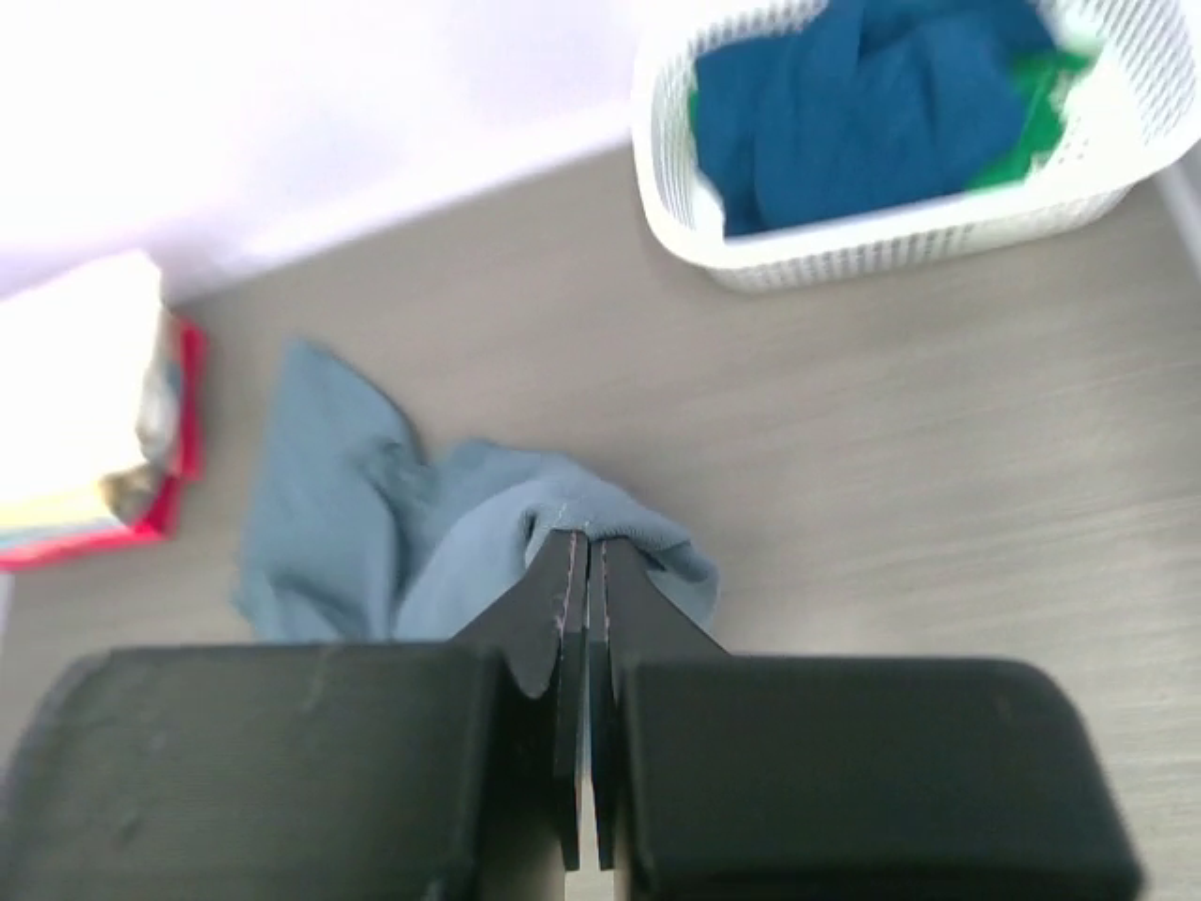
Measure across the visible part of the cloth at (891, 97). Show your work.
True size: about 21.5 cm
Edge pixels: (697, 136), (1008, 75)
Size in pixels = sqrt((1008 - 697)^2 + (136 - 75)^2) = 317 px
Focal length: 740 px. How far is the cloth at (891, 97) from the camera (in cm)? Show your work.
Depth = focal length * true size / size in pixels = 740 * 21.5 / 317 = 50.2 cm
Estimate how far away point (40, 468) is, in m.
0.628
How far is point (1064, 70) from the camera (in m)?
0.529
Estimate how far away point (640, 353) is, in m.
0.603
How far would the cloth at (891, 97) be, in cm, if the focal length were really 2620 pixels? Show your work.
Depth = focal length * true size / size in pixels = 2620 * 21.5 / 317 = 177.7 cm
